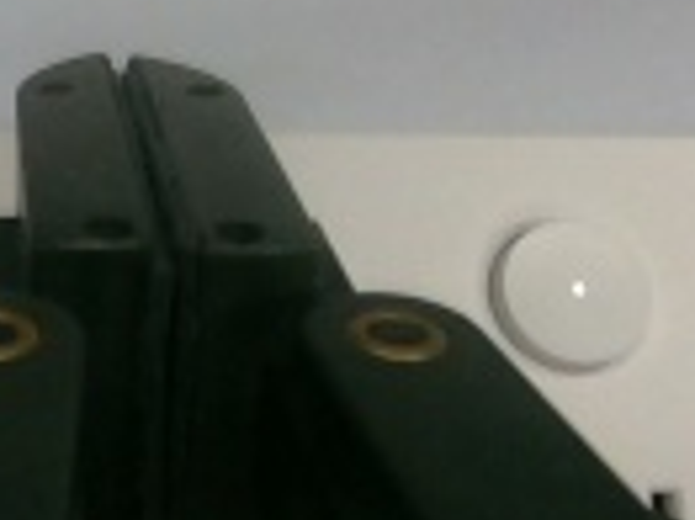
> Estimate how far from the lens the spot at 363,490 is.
0.070 metres.
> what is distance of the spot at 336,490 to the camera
0.073 metres.
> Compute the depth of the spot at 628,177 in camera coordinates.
0.127 metres.
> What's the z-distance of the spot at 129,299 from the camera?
0.083 metres.
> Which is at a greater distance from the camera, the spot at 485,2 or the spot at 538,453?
The spot at 485,2.
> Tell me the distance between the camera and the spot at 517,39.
0.166 metres.
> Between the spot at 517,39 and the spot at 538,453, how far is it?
0.105 metres.
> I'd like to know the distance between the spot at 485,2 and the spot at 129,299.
0.098 metres.
